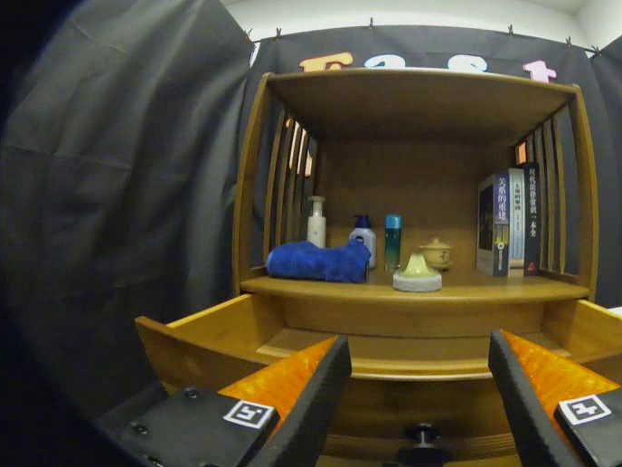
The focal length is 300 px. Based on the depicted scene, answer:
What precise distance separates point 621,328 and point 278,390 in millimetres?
387

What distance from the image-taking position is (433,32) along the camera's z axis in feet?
3.94

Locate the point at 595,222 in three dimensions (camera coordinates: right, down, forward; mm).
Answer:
(422, -16, 295)

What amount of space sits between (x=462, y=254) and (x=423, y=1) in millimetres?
2133

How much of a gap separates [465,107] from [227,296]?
1.25m

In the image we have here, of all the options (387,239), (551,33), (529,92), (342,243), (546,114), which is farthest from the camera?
(551,33)

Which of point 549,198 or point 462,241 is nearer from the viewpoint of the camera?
point 549,198

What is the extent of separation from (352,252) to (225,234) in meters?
0.93

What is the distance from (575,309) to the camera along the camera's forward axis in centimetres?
30.5

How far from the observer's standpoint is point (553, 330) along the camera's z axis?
36.0cm

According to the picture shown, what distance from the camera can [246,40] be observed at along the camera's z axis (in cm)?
141.9

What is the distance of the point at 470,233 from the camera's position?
699mm

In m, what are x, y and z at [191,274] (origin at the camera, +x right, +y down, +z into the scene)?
(-0.505, 0.186, 1.135)

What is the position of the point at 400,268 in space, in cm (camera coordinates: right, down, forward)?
(23.1, 10.6, 74.2)

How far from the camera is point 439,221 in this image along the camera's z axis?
725 mm

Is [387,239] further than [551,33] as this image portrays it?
No

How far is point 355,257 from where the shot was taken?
0.51m

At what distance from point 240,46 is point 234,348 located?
173.3 cm

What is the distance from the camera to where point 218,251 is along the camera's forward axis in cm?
129.5

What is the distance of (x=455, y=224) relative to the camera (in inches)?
28.04

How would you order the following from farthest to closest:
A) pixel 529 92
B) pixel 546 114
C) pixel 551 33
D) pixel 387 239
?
pixel 551 33
pixel 387 239
pixel 546 114
pixel 529 92

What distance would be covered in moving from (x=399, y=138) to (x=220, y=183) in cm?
89.8

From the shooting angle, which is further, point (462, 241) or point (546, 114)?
point (462, 241)
